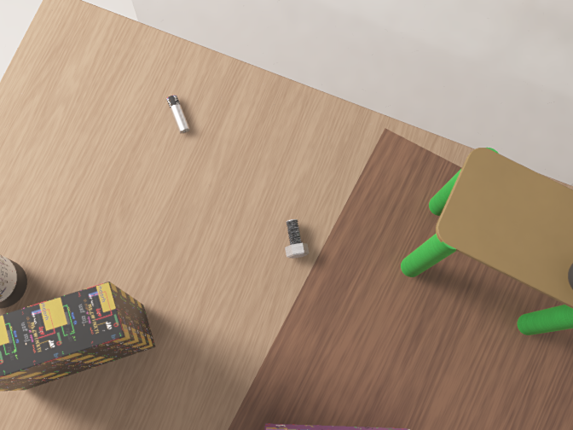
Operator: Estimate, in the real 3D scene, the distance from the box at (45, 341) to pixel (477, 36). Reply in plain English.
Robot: roughly 70.9cm
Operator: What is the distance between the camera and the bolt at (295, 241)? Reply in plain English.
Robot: I'd estimate 88.1cm.
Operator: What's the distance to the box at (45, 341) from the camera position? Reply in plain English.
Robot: 64.8cm or so.
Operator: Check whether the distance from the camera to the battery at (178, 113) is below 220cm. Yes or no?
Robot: Yes.
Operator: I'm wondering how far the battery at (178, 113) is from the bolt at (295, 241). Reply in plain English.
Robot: About 22.5cm.
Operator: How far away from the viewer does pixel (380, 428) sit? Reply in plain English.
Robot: Maybe 82.9cm.
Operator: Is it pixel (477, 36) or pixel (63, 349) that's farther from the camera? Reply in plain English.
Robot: My answer is pixel (477, 36).
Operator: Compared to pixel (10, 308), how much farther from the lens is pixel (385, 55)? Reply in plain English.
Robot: Just about 28.0cm.
